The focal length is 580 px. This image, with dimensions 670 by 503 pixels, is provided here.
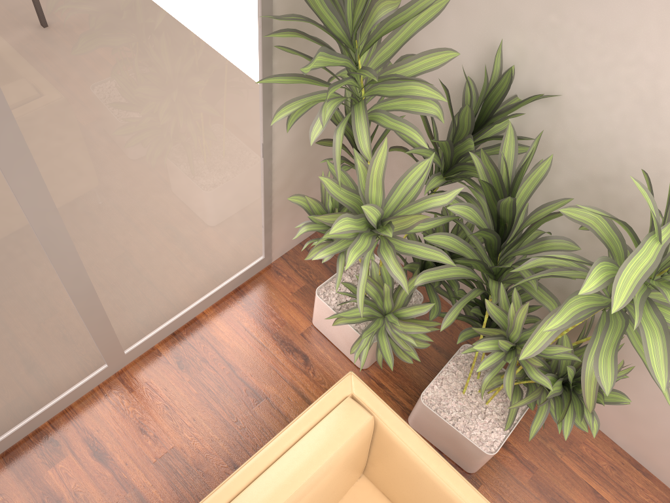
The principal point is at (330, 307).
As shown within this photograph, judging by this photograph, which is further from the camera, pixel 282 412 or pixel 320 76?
pixel 282 412

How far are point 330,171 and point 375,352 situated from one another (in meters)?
1.21

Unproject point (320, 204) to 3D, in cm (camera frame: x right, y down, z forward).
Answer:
(-4, -40, 226)

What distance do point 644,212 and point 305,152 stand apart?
1552 mm

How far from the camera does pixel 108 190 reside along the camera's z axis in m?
2.09

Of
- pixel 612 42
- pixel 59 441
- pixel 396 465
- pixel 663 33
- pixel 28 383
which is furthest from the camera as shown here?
pixel 59 441

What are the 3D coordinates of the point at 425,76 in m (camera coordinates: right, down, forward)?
(0.42, -1.01, 2.53)

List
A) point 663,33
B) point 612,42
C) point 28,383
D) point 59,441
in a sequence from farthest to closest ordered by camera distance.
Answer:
1. point 59,441
2. point 28,383
3. point 612,42
4. point 663,33

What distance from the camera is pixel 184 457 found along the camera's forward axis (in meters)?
2.78

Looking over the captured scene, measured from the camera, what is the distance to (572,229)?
2430 millimetres

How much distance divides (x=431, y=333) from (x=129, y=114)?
6.52 feet

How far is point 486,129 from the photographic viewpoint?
2.20 metres

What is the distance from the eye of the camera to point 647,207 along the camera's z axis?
2.12 meters

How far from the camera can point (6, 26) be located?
1470 millimetres

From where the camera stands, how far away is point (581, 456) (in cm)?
296

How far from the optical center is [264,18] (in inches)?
81.7

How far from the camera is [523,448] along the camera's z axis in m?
2.96

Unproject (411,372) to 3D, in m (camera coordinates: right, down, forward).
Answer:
(0.43, 0.35, 3.12)

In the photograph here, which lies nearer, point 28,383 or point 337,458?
point 337,458

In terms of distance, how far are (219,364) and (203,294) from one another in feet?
1.25

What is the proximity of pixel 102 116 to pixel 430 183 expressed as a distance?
1.19 m

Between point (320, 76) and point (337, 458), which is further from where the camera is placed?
point (320, 76)

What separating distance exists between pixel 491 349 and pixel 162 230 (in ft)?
4.80
